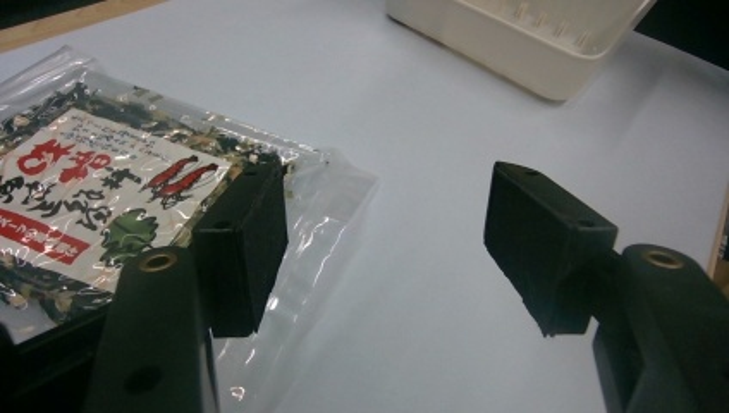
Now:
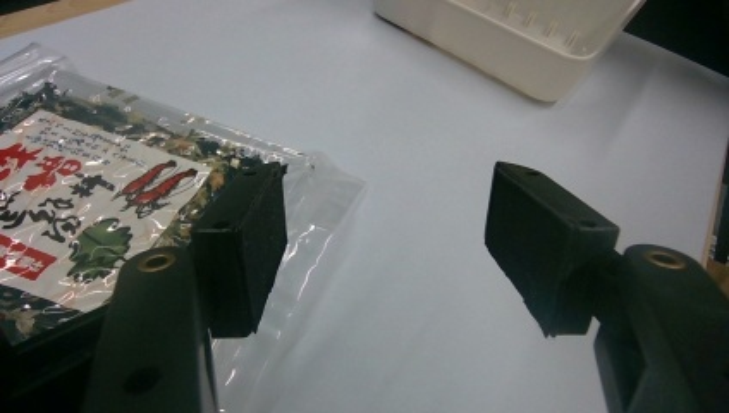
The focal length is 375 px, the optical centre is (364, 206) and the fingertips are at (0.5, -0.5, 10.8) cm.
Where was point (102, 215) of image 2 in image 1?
[131, 206]
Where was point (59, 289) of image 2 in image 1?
[93, 273]
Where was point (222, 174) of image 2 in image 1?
[241, 169]
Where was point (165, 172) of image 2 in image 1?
[188, 167]
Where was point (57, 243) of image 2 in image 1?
[90, 231]
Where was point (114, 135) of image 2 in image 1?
[140, 131]
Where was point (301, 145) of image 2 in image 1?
[317, 141]
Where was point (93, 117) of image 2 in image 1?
[121, 115]
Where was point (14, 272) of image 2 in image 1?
[52, 257]
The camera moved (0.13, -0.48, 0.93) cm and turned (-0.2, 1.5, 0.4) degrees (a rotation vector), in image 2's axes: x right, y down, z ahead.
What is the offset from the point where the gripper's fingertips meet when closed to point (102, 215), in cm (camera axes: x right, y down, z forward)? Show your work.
In image 1: (131, 206)
Lens distortion: small
Without the rotation = (131, 206) rotated by (0.2, -1.5, -0.4) degrees = (117, 206)
Disparity in x = 117 − 102 = 15 px
Pixels from centre = 117 − 364 = -247 px
Depth = (focal length × move right − pixels from centre × move ahead) ÷ disparity = (375 × 0.13 − (-247) × 0.93) ÷ 15 = (48.75 − (-229.71)) ÷ 15 = 278.46 ÷ 15 = 18.6 cm
Right of the camera = (x − centre x) × depth ÷ focal length = (102 − 364) × 18.6 ÷ 375 = -13.0 cm
Down from the camera = (y − centre y) × depth ÷ focal length = (215 − 206) × 18.6 ÷ 375 = 0.4 cm
Offset = (right, down, depth) − fingertips = (-13.0, 0.4, 18.6) − (0.5, -0.5, 10.8) = (-13.5, 0.9, 7.8) cm
If I closed now, would that point be between the fingertips? no
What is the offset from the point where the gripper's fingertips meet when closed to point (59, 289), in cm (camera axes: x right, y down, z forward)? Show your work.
In image 1: (93, 273)
Lens distortion: small
Without the rotation = (93, 273) rotated by (0.2, -1.5, -0.4) degrees = (78, 275)
Disparity in x = 78 − 59 = 19 px
Pixels from centre = 78 − 364 = -286 px
Depth = (focal length × move right − pixels from centre × move ahead) ÷ disparity = (375 × 0.13 − (-286) × 0.93) ÷ 19 = (48.75 − (-265.98)) ÷ 19 = 314.73 ÷ 19 = 16.6 cm
Right of the camera ≈ -13.7 cm
Down from the camera ≈ 3.7 cm
Offset = (right, down, depth) − fingertips = (-13.7, 3.7, 16.6) − (0.5, -0.5, 10.8) = (-14.2, 4.2, 5.8) cm
If I closed now, would that point be between the fingertips? no
